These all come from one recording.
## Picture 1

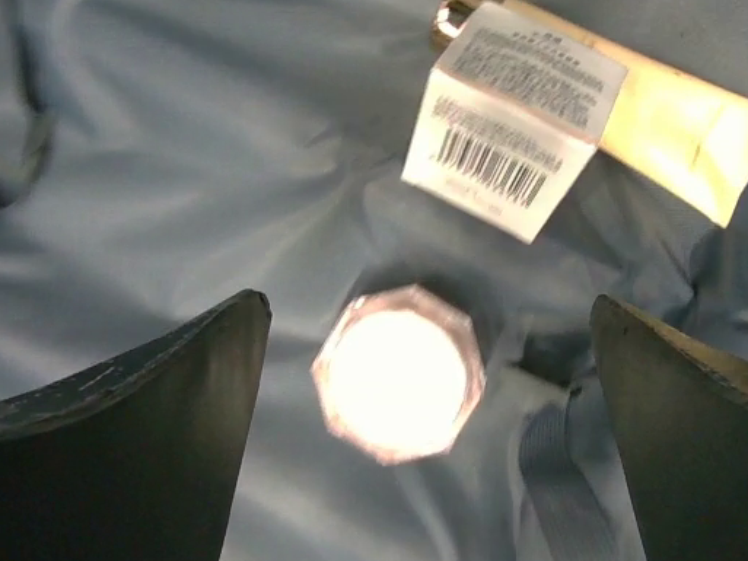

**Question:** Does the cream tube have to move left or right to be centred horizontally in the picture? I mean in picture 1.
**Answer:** left

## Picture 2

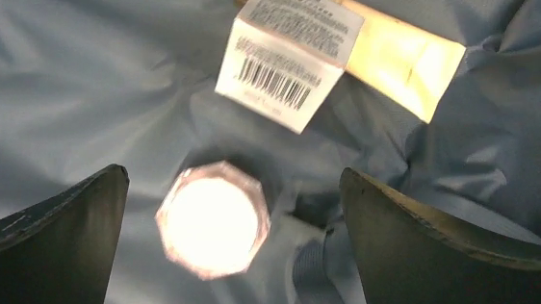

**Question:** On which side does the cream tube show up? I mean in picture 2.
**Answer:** right

